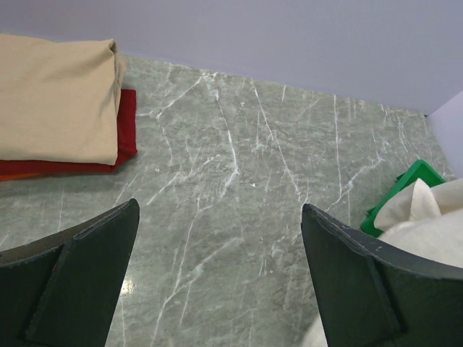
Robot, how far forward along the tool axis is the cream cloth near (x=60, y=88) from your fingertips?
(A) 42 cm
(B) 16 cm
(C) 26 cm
C

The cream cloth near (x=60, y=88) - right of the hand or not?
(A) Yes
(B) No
B

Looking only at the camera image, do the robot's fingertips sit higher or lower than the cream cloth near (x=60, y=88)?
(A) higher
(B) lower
B

